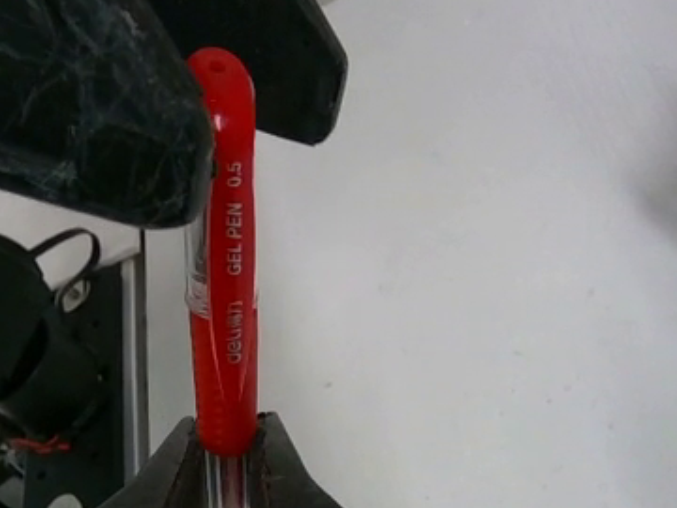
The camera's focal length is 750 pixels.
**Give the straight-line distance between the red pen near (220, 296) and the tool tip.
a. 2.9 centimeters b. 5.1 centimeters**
b

